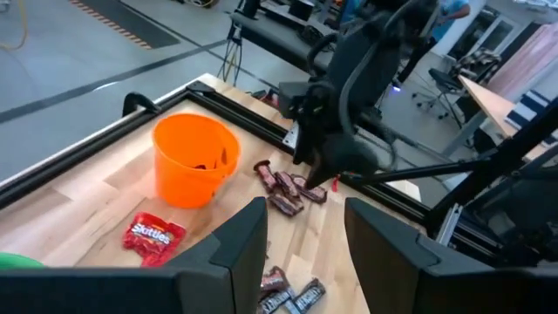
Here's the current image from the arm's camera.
[request] Does the bright red squarish candy packet at 153,235 show up to the left of the hand in the frame? (Y/N)
[reply] Y.
[request] To place the green bucket at 16,258 at the horizontal centre of the image, should we move it left or right?
[reply] Right.
[request] In comparison to the green bucket at 16,258, how is the bright red squarish candy packet at 153,235 placed relative to the camera: farther or closer?
[reply] Farther.
